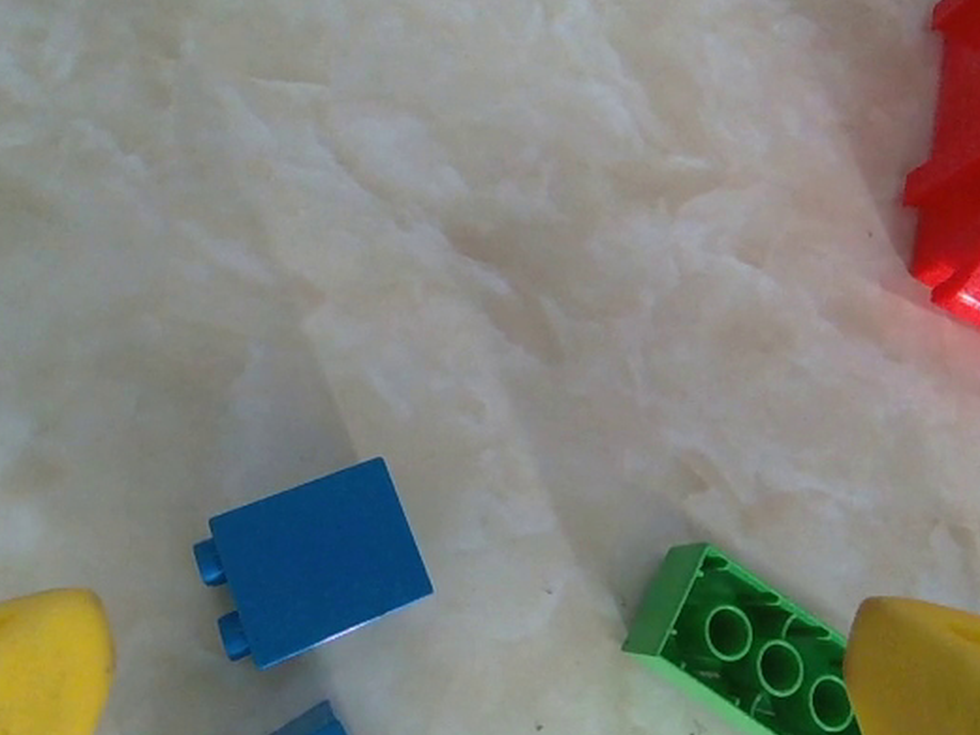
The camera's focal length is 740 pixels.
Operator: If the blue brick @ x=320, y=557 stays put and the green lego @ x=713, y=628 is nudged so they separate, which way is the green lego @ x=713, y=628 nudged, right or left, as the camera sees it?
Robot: right
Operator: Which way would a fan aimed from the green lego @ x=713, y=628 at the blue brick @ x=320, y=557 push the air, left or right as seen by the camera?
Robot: left
